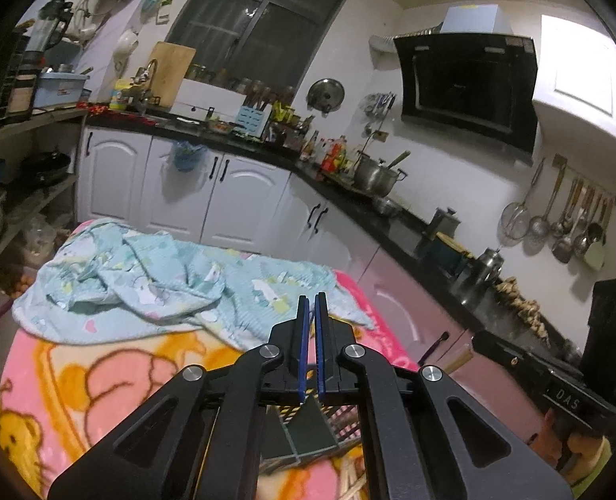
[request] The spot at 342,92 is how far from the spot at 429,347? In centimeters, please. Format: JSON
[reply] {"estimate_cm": 187.5}
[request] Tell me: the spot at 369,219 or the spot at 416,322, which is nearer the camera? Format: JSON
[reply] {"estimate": "spot at 416,322"}
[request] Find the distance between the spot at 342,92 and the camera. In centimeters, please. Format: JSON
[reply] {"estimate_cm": 165.2}
